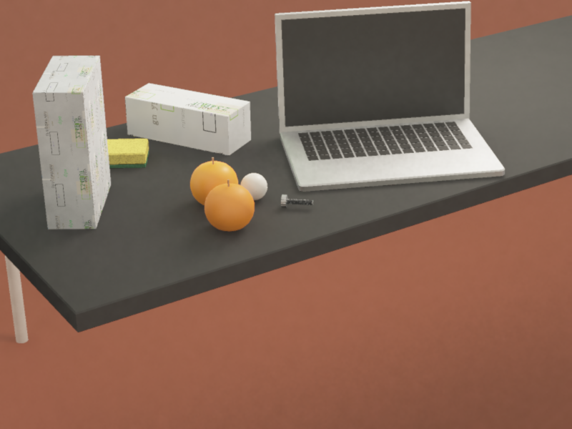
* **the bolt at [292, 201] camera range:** 1.90 m.
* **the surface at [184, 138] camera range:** 2.11 m.
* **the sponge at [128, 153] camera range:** 2.03 m.
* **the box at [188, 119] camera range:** 2.09 m.
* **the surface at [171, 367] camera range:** 2.94 m.
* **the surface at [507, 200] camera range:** 3.68 m.
